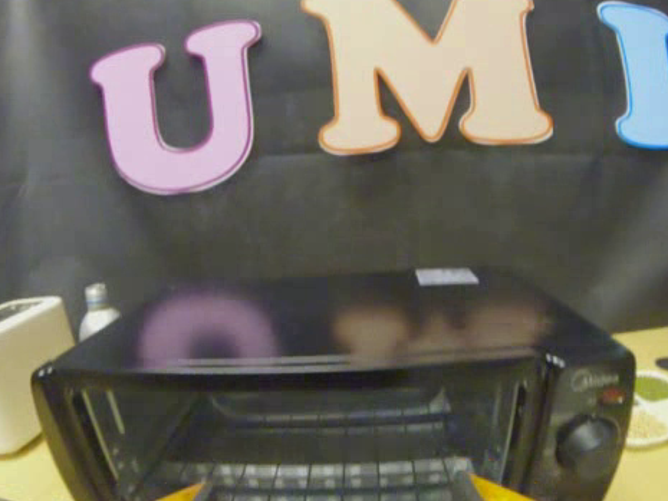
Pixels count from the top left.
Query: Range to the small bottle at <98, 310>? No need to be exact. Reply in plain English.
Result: The camera is separated from the small bottle at <98, 310> by 19 inches.
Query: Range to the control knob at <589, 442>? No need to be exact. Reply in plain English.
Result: The camera is separated from the control knob at <589, 442> by 7 inches.
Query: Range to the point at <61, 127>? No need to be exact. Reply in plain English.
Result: The camera is separated from the point at <61, 127> by 28 inches.
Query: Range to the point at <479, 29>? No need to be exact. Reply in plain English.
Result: The camera is separated from the point at <479, 29> by 25 inches.
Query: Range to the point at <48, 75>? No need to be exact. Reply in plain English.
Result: The camera is separated from the point at <48, 75> by 27 inches.
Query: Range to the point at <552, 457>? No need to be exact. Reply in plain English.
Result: The camera is separated from the point at <552, 457> by 8 inches.
